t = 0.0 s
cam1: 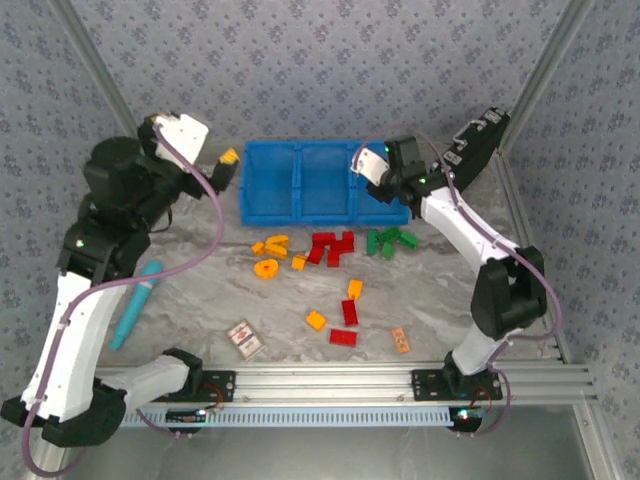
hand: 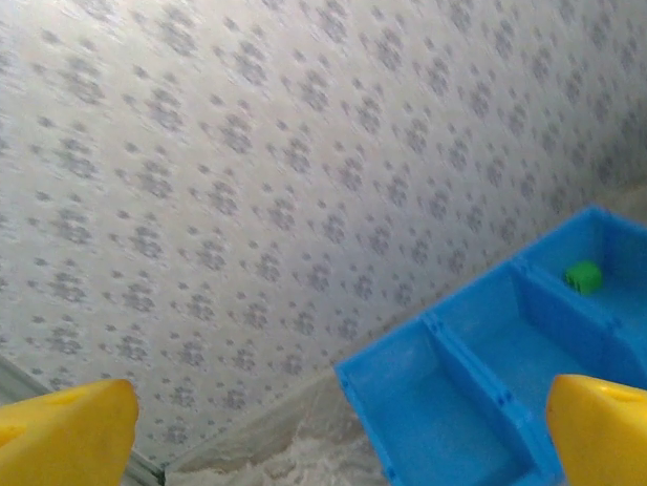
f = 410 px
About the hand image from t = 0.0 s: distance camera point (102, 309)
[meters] 0.571 m
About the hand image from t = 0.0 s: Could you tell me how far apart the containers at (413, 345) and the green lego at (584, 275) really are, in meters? 0.284 m
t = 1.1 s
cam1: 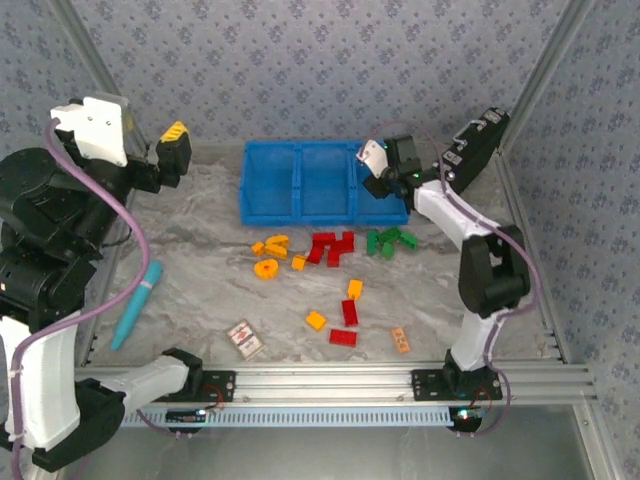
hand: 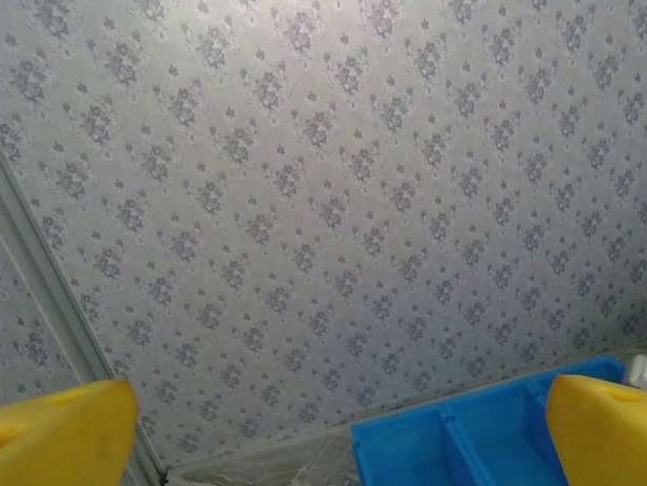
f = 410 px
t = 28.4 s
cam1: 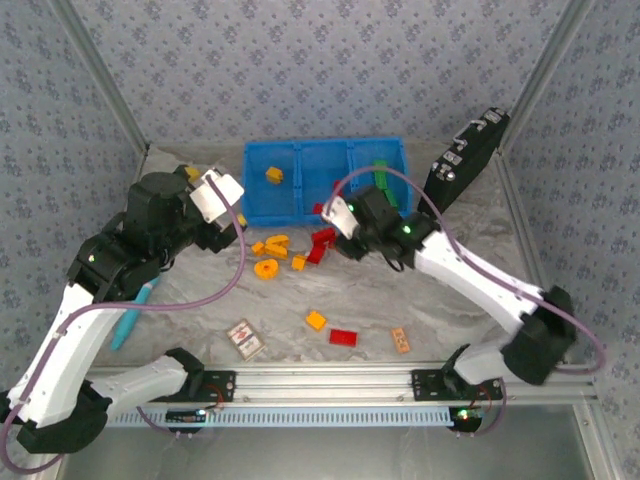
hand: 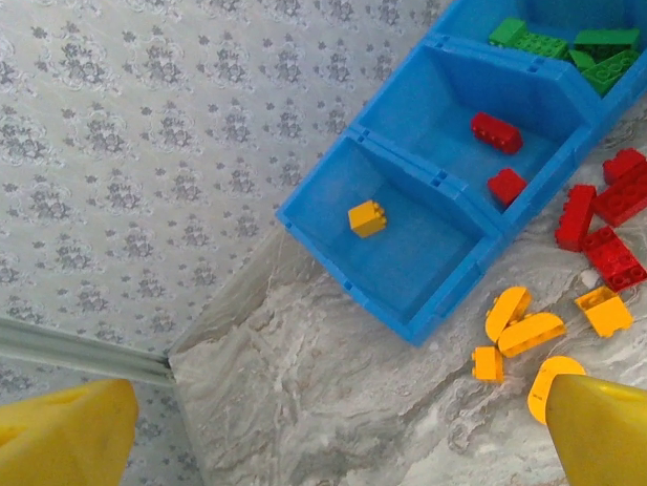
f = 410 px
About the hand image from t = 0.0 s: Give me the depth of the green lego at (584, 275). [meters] 0.608 m
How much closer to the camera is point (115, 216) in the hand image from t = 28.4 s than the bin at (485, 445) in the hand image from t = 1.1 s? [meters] 0.101 m
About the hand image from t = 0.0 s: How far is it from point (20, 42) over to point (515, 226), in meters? 0.767 m
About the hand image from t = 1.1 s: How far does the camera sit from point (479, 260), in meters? 0.727 m
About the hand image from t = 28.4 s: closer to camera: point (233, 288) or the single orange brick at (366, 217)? The single orange brick at (366, 217)
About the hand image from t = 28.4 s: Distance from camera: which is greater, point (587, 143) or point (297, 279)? Point (297, 279)
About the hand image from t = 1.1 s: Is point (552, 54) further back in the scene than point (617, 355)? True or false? False
